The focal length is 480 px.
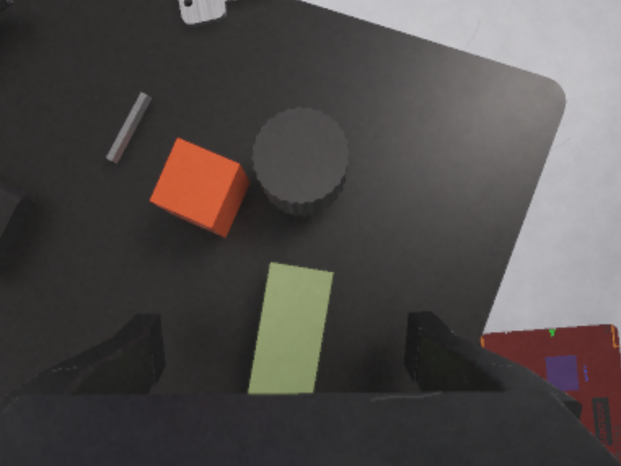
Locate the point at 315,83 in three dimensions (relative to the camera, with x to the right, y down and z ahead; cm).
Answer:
(0.1, -6.3, 21.6)

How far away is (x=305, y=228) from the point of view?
207 millimetres

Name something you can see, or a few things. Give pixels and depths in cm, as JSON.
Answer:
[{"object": "cube", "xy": [201, 188], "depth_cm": 18.3}, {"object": "cap", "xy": [300, 160], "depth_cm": 18.4}, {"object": "block", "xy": [290, 329], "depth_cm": 18.4}]

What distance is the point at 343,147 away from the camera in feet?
0.606

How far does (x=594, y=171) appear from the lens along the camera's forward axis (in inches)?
8.22

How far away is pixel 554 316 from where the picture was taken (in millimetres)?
200

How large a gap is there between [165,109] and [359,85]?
85mm

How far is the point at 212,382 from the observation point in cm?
19.7

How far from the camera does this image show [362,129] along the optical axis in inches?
8.37

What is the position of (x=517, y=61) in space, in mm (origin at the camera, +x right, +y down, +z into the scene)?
(86, -70, 217)

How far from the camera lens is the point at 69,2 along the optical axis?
22.5 centimetres

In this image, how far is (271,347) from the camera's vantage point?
18.3 centimetres

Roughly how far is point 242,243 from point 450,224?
0.088m
